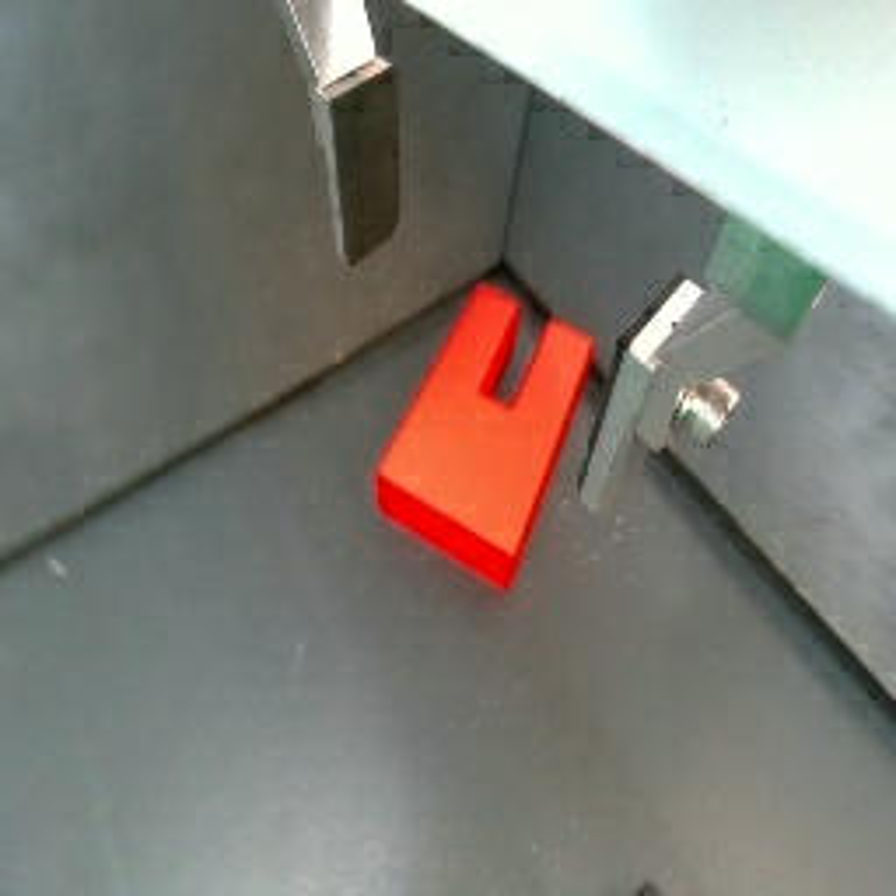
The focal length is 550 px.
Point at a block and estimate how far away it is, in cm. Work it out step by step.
Pixel: (477, 435)
Opposite edges: (419, 393), (554, 467)
Size in pixels = √((554 - 419)² + (467 - 393)²) = 154 px
Real size ≈ 6.3 cm
Distance = focal length · real size / size in pixels = 550 · 6.3 / 154 = 22.5 cm
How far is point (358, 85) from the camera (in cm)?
14.2
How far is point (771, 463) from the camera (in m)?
0.230
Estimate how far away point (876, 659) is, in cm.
20.6
